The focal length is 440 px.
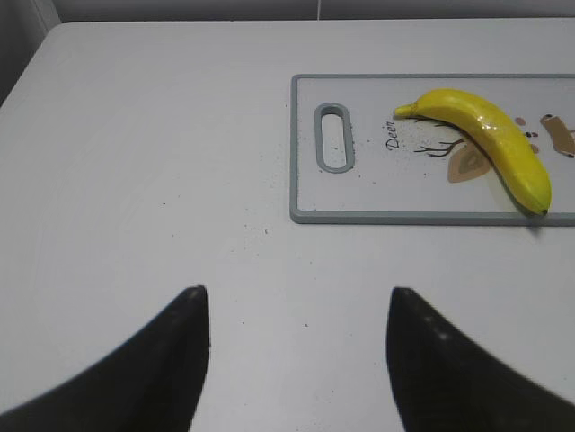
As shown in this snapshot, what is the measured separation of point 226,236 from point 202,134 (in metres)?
0.144

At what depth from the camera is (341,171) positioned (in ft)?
1.484

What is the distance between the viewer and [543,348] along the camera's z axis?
0.343m

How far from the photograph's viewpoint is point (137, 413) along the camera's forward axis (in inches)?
2.73

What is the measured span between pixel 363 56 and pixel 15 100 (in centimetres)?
43.8

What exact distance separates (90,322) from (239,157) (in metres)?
0.214

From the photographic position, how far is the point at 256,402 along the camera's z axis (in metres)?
0.320

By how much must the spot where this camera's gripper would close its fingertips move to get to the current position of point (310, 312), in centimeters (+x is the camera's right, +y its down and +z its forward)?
(1.4, 5.8, 24.3)

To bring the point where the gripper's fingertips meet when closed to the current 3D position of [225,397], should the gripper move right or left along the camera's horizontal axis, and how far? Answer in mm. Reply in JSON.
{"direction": "left", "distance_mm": 49}

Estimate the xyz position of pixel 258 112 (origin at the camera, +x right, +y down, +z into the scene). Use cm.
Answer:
(-3.8, -10.7, 52.0)

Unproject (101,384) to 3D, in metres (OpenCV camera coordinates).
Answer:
(-0.031, 0.030, 0.073)

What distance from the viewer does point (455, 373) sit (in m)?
0.078

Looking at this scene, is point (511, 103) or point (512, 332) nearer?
point (512, 332)

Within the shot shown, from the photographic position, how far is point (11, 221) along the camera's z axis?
424mm

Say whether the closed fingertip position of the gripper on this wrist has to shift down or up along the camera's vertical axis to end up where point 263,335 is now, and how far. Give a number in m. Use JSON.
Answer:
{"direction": "down", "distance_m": 0.073}

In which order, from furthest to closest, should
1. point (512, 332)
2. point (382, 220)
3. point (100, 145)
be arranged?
point (100, 145), point (382, 220), point (512, 332)

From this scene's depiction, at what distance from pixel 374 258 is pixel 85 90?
40.8 cm

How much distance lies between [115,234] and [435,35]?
1.614ft

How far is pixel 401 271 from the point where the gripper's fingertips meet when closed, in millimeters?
284

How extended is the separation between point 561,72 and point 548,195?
25.5 centimetres

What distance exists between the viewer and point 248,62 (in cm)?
58.3

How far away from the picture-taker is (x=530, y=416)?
2.54 inches

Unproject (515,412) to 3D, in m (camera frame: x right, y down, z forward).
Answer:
(0.033, 0.031, 0.066)

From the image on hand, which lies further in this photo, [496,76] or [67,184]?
[496,76]

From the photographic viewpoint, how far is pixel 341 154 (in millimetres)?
472

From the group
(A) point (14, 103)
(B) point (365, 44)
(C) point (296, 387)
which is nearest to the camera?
(C) point (296, 387)

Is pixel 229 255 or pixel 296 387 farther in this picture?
pixel 229 255
